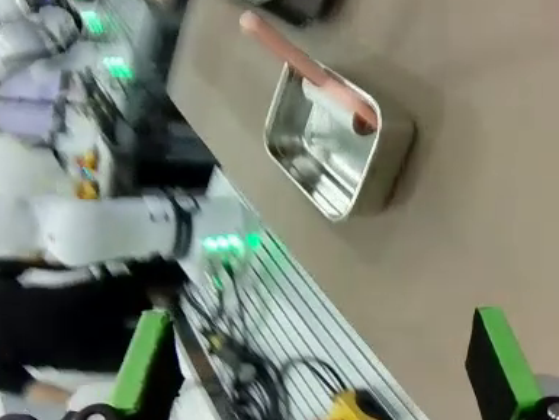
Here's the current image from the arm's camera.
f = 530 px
camera range to the spot at (x=218, y=192)	112.1 centimetres
the spot at (x=263, y=340) distance from the spot at (x=468, y=50)	72.0 centimetres
depth at the spot at (x=487, y=54)	41.6 centimetres
true distance the spot at (x=492, y=48) to the spot at (x=127, y=207)	71.5 centimetres
measured distance the spot at (x=218, y=192) to the spot at (x=487, y=54)	77.5 centimetres
the spot at (x=263, y=340) camera depth	100.0 centimetres
deeper object, the spot at (x=202, y=2) vs the spot at (x=468, y=50)	The spot at (x=202, y=2)
